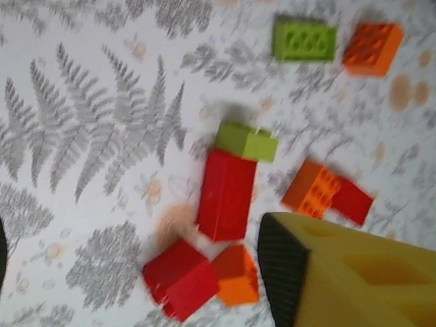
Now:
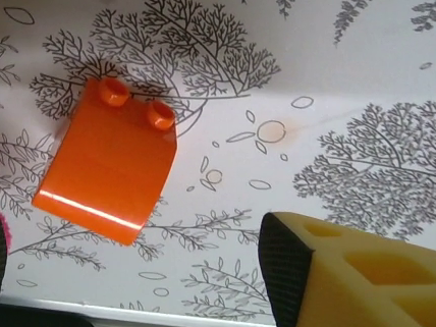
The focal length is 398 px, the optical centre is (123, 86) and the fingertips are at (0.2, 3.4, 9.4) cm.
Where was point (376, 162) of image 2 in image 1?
[102, 261]
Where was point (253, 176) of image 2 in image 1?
[44, 280]
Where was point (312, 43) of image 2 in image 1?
[66, 203]
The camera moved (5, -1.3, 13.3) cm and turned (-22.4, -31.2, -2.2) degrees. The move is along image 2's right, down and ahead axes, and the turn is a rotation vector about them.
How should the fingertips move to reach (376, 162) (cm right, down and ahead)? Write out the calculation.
Match in image 1: (102, 261)
Lens distortion: small
Without the rotation = (102, 261) rotated by (22.4, 31.2, 2.2) degrees = (326, 105)
Disparity in y = 105 - 162 = -57 px
Pixels from centre = 105 - 86 = 19 px
Depth = (focal length * move down - pixels from centre * move ahead) / disparity = (398 * (-1.3) - 19 * 13.3) / (-57) = (-517.4 - 252.7) / (-57) = -770.1 / (-57) = 13.5 cm
Right of the camera = (x - centre x) * depth / focal length = (376 - 123) * 13.5 / 398 = 8.6 cm
Down from the camera = (y - centre y) * depth / focal length = (162 - 86) * 13.5 / 398 = 2.6 cm
From the fingertips = (right, down, depth) - fingertips = (8.6, 2.6, 13.5) - (0.2, 3.4, 9.4) = (8.4, -0.8, 4.1) cm
If I closed now, would that point be between the fingertips? no
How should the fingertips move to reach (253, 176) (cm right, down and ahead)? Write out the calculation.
Match in image 1: (44, 280)
Lens distortion: small
Without the rotation = (44, 280) rotated by (22.4, 31.2, 2.2) degrees = (263, 113)
Disparity in y = 113 - 176 = -63 px
Pixels from centre = 113 - 86 = 27 px
Depth = (focal length * move down - pixels from centre * move ahead) / disparity = (398 * (-1.3) - 27 * 13.3) / (-63) = (-517.4 - 359.1) / (-63) = -876.5 / (-63) = 13.9 cm
Right of the camera = (x - centre x) * depth / focal length = (253 - 123) * 13.9 / 398 = 4.5 cm
Down from the camera = (y - centre y) * depth / focal length = (176 - 86) * 13.9 / 398 = 3.1 cm
From the fingertips = (right, down, depth) - fingertips = (4.5, 3.1, 13.9) - (0.2, 3.4, 9.4) = (4.3, -0.3, 4.5) cm
If I closed now, would that point be between the fingertips? no
